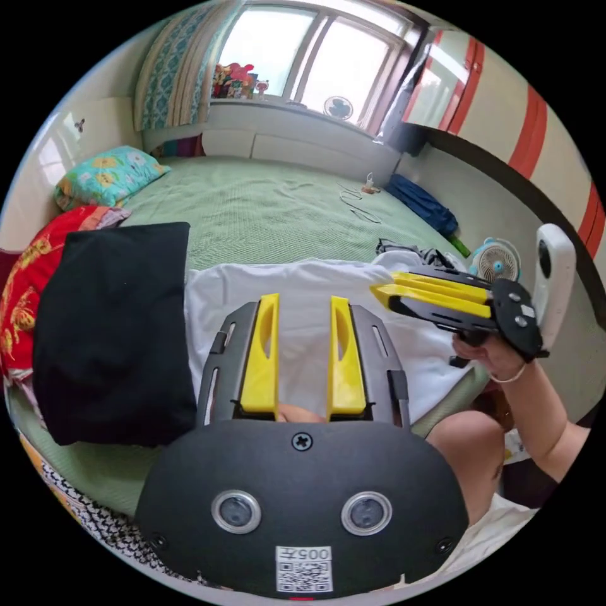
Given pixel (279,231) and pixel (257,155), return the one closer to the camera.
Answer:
pixel (279,231)
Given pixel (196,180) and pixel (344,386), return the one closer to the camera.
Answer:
pixel (344,386)
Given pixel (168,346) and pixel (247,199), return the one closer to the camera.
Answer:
pixel (168,346)
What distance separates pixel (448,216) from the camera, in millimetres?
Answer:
1107 mm
